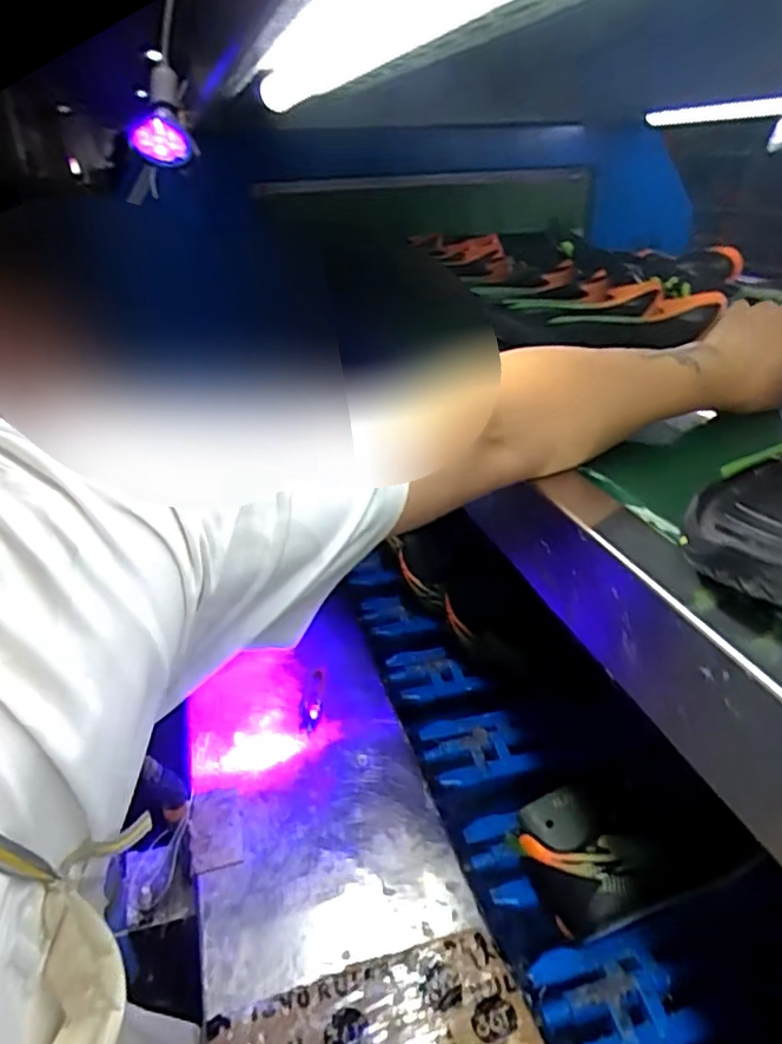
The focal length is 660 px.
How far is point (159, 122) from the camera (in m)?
0.93
